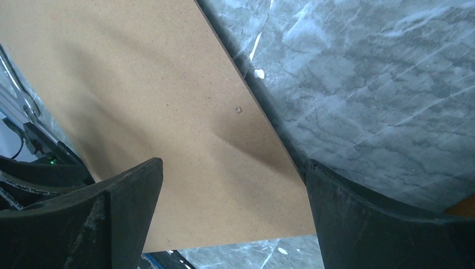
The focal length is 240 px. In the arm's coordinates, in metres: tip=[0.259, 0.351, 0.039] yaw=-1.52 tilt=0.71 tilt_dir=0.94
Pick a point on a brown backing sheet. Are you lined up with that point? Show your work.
Brown backing sheet: at (122, 61)
Going straight down, the gripper lands at: (251, 149)
Offset right in the picture ≈ -0.125 m
Offset up in the picture ≈ 0.048 m
Picture right, in the arm's axes = (cos(yaw), sin(yaw)) = (cos(-1.52), sin(-1.52)) = (0.051, -0.999)
Picture up, in the arm's axes = (-sin(yaw), cos(yaw)) = (0.999, 0.051)
Move = offset right · picture right + offset up · picture up = -0.125 · (0.051, -0.999) + 0.048 · (0.999, 0.051) = (0.042, 0.127) m
Target = tip + move = (0.259, 0.351) + (0.042, 0.127) = (0.301, 0.478) m
Length of the move = √(0.042² + 0.127²) = 0.134 m
Lined up (within 0.02 m)? 0.134 ≥ 0.02, so no
